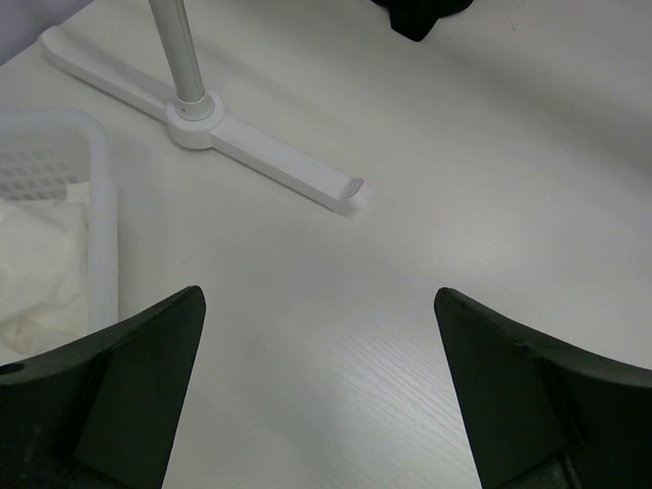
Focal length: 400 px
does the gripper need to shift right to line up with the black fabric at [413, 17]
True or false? true
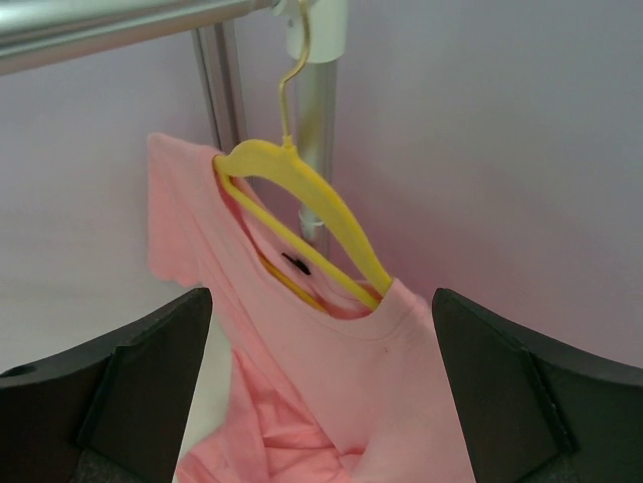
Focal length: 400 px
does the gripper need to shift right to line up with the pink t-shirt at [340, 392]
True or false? true
